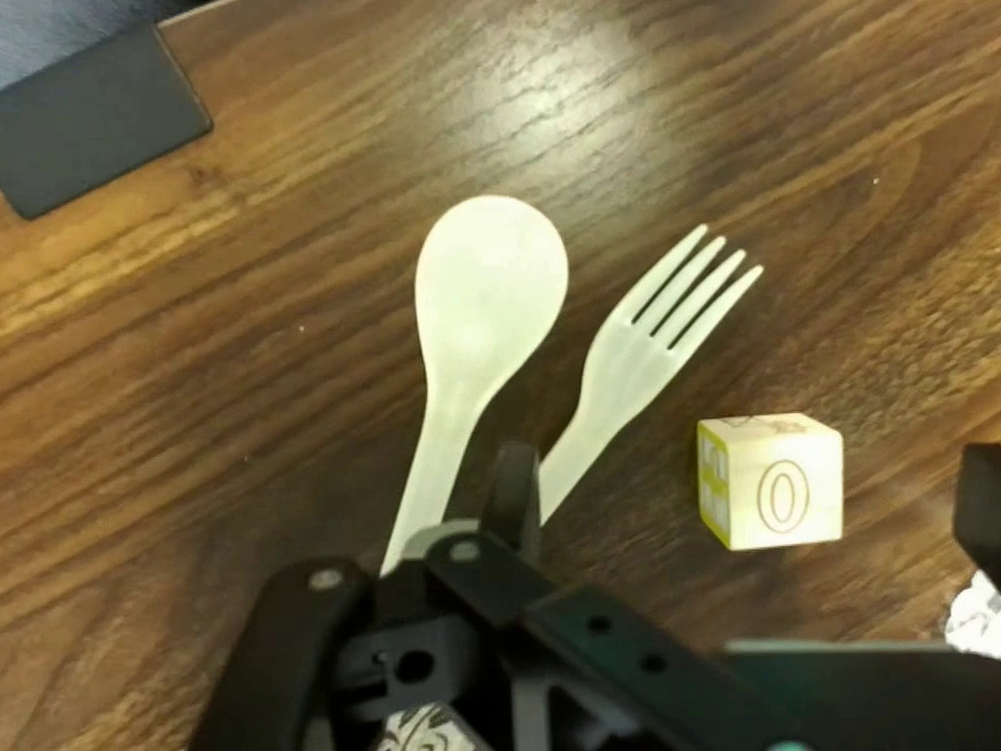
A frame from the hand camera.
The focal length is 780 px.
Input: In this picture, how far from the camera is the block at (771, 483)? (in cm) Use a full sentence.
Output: The distance between the lens and the block at (771, 483) is 20.1 centimeters.
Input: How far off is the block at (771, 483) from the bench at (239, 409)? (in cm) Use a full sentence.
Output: In the real scene, the bench at (239, 409) and the block at (771, 483) are separated by 13.9 centimeters, point to point.
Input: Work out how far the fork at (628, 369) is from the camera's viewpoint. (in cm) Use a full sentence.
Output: The fork at (628, 369) lies at roughly 21.2 centimeters from the camera.
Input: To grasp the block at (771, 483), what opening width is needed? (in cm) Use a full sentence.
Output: The span of the block at (771, 483) from edge to edge is 4.0 centimeters.
